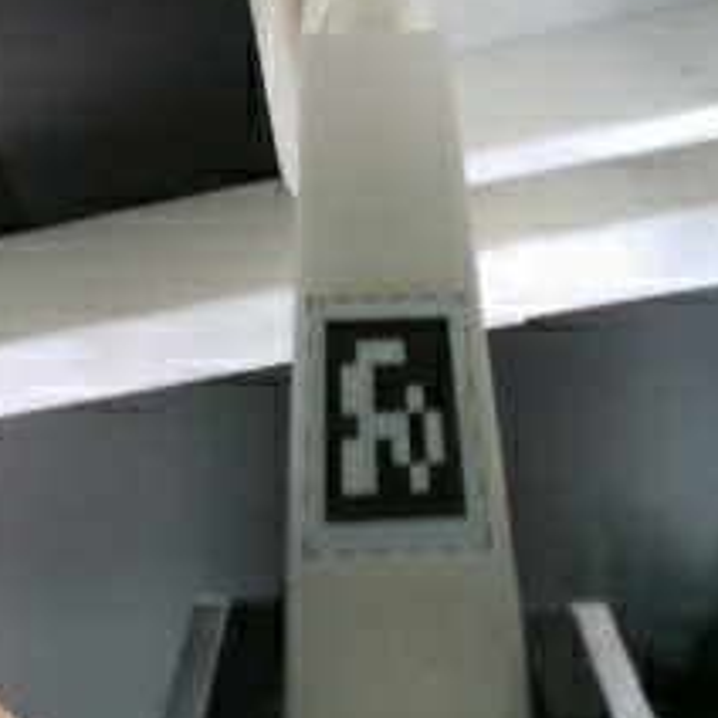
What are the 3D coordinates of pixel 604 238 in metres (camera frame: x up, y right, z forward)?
(0.020, 0.072, 0.158)

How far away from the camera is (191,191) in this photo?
18.1 cm

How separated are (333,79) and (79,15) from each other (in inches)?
4.00

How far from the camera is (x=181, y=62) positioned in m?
0.159

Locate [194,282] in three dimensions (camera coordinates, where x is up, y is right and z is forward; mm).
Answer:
(13, -51, 168)

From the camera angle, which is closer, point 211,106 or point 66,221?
point 211,106

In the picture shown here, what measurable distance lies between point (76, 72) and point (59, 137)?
0.017m

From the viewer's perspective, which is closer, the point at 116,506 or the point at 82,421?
the point at 82,421

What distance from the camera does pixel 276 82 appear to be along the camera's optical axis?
0.460 feet

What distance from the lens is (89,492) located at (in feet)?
0.881

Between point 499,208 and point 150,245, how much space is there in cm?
11.1

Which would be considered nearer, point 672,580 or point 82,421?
point 82,421

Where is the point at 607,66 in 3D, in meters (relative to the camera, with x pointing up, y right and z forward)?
(0.050, 0.075, 0.161)

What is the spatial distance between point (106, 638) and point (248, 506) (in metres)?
0.139

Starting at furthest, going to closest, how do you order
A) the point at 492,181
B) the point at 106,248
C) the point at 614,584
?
the point at 614,584, the point at 106,248, the point at 492,181

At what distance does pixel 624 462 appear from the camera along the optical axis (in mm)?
267

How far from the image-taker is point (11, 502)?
27.0 cm

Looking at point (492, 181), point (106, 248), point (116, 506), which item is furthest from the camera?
point (116, 506)

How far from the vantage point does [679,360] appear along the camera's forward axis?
0.231 meters

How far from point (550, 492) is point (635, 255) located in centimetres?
13.2

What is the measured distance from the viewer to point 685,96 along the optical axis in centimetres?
15.9

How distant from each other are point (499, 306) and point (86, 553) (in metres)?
0.243

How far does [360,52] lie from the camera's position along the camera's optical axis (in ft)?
0.298
